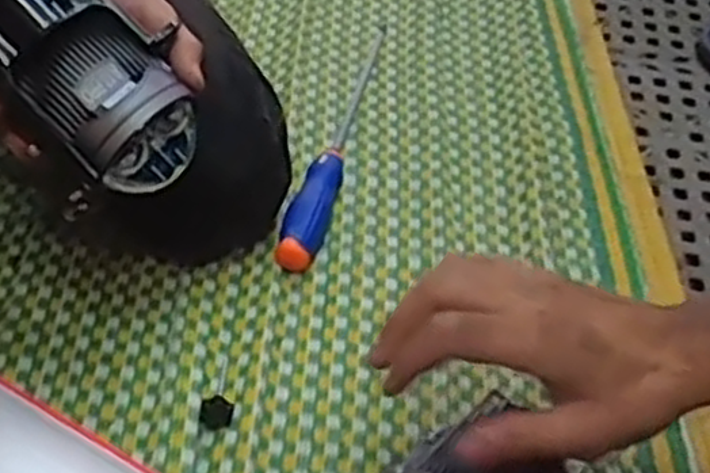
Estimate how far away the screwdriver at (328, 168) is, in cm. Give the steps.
Edges: (379, 31), (299, 273)
Actual size across the line of sight ≈ 20.7 cm
Apparent size = sqrt((379 - 299)^2 + (273 - 31)^2) = 255 px
Focal length ≈ 930 px
Distance from the camera = focal length * actual size / apparent size = 930 * 20.7 / 255 = 75.5 cm
